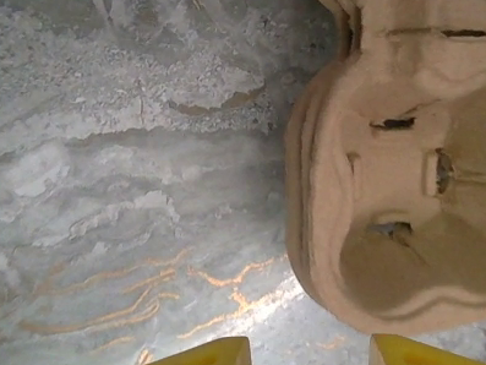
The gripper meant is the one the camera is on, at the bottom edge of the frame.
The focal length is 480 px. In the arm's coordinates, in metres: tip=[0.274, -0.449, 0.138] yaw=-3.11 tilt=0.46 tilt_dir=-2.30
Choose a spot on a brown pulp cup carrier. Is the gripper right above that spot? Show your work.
Brown pulp cup carrier: at (430, 136)
Going straight down, the gripper lands at: (217, 232)
Gap right in the image: about 0.092 m
Gap up in the image: about 0.040 m
Image right, in the arm's axes = (cos(yaw), sin(yaw)) = (cos(-3.11), sin(-3.11)) = (-1.000, -0.032)
Image up, in the arm's axes = (-sin(yaw), cos(yaw)) = (0.032, -1.000)
Move = gap right * image right + gap up * image up = 0.092 * (-1.000, -0.032) + 0.040 * (0.032, -1.000) = (-0.091, -0.043) m
New position = tip + move = (0.274, -0.449) + (-0.091, -0.043) = (0.183, -0.492) m
Length of the move = sqrt((-0.091)^2 + (-0.043)^2) = 0.101 m
Lined up (within 0.02 m)? 0.101 >= 0.02, so no
